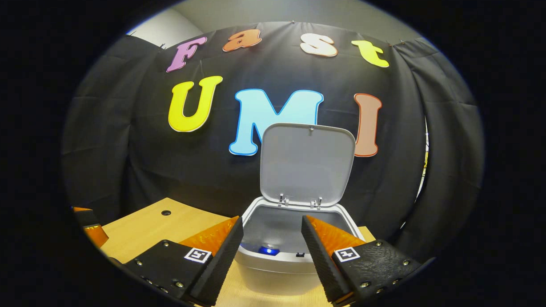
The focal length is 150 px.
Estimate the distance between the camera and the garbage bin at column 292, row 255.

The depth is 14 cm.

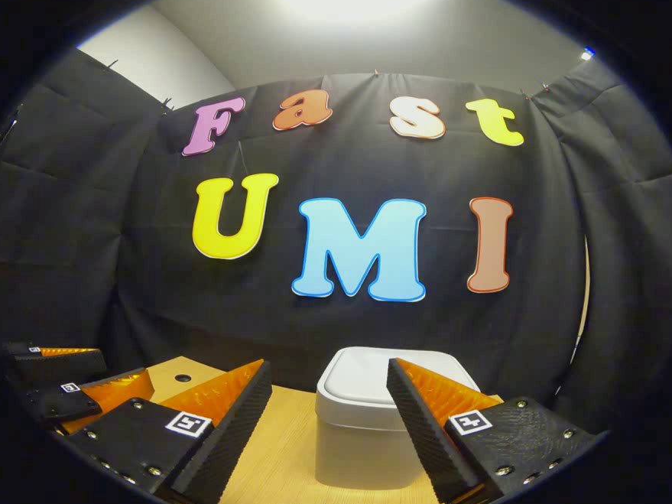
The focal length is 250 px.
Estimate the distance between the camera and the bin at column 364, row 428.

The depth is 19 cm.

